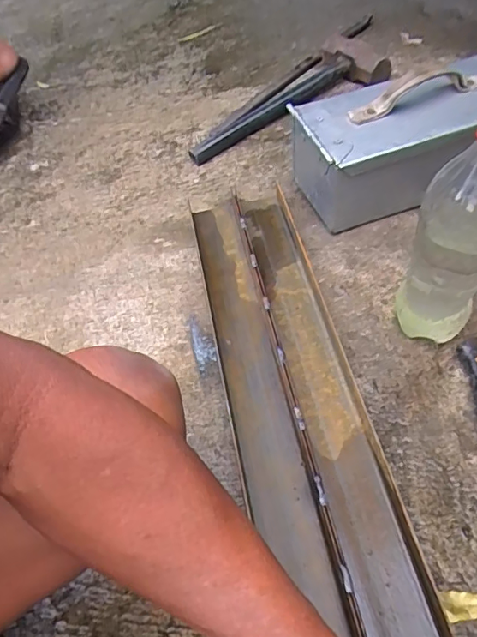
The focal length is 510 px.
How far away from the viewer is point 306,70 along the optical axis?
1.011 metres

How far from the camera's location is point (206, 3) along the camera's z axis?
130.0cm

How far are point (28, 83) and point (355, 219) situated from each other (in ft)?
2.862

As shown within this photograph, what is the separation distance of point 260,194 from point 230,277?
0.657 feet

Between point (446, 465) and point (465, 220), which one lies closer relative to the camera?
point (465, 220)

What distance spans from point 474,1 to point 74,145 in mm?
957

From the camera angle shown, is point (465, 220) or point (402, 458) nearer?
point (465, 220)

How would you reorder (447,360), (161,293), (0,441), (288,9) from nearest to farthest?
(0,441), (447,360), (161,293), (288,9)

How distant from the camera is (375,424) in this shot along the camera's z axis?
581 mm

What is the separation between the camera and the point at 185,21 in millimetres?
1236

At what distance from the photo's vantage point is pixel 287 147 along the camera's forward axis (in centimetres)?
90.9

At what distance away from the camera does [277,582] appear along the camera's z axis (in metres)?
0.266

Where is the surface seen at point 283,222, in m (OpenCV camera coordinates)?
(0.070, -0.150, 0.783)

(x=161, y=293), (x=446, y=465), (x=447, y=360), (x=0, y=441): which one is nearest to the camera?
(x=0, y=441)

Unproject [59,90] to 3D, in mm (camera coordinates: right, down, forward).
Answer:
(-412, -525, 1164)

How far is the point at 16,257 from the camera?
0.877 m

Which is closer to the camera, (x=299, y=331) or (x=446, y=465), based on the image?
(x=446, y=465)

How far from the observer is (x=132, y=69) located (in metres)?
1.158

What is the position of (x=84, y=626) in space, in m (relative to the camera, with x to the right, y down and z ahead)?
(-0.151, 0.302, 0.515)

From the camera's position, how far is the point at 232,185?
88.0 centimetres

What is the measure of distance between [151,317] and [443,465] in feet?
1.407

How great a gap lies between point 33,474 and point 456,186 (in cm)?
41.9

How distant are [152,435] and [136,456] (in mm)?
13
